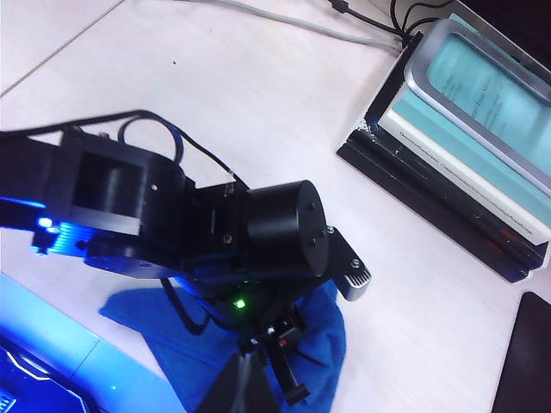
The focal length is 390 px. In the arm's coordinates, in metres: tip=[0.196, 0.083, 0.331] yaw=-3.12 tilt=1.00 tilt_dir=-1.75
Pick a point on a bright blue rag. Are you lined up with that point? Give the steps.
Bright blue rag: at (192, 360)
Going straight down, the gripper lands at: (172, 372)
Offset right in the image: about 0.016 m
Offset up in the image: about 0.011 m
Image right, in the arm's axes = (cos(yaw), sin(yaw)) = (cos(-3.12), sin(-3.12)) = (-1.000, -0.022)
Image up, in the arm's axes = (-sin(yaw), cos(yaw)) = (0.022, -1.000)
Move = offset right * image right + offset up * image up = 0.016 * (-1.000, -0.022) + 0.011 * (0.022, -1.000) = (-0.016, -0.011) m
Target = tip + move = (0.196, 0.083) + (-0.016, -0.011) = (0.180, 0.072) m
Distance to move = sqrt((-0.016)^2 + (-0.011)^2) = 0.019 m
Lined up (within 0.02 m)? 0.019 < 0.02, so yes
